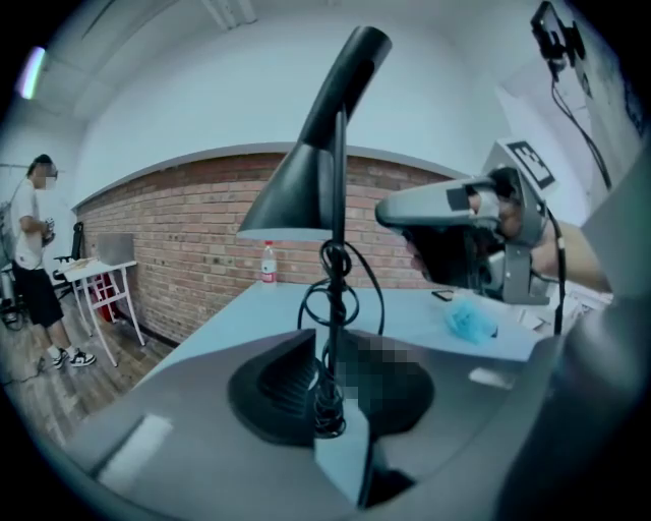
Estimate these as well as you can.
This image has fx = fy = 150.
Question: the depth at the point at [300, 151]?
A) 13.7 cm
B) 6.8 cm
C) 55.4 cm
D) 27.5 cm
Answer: A

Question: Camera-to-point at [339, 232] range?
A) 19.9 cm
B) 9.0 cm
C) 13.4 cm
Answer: C

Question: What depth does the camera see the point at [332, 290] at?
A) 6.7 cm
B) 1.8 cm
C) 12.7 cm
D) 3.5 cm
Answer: C

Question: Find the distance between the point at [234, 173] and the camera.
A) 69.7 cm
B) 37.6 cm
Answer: A

